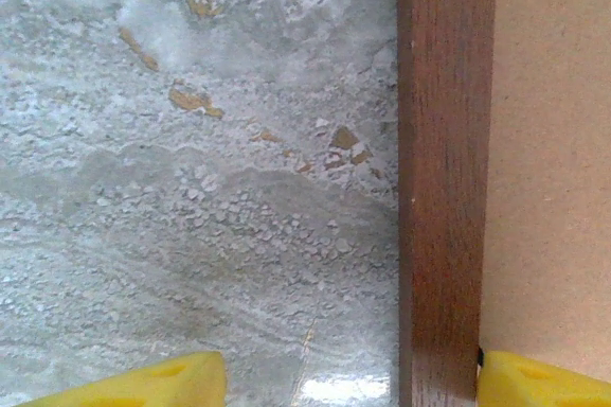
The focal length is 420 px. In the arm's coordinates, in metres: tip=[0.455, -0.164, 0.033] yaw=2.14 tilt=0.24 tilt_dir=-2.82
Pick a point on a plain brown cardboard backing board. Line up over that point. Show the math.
Plain brown cardboard backing board: pixel (579, 289)
Going straight down, the gripper lands at: (346, 345)
Offset right in the picture ≈ 0.059 m
Offset up in the picture ≈ 0.013 m
Picture right, in the arm's axes = (cos(yaw), sin(yaw)) = (cos(2.14), sin(2.14)) = (-0.539, 0.842)
Picture up, in the arm's axes = (-sin(yaw), cos(yaw)) = (-0.842, -0.539)
Move = offset right · picture right + offset up · picture up = 0.059 · (-0.539, 0.842) + 0.013 · (-0.842, -0.539) = (-0.043, 0.043) m
New position = tip + move = (0.455, -0.164) + (-0.043, 0.043) = (0.412, -0.121) m
Length of the move = √((-0.043)² + 0.043²) = 0.061 m
Lined up already (within 0.02 m)? 0.061 ≥ 0.02, so no
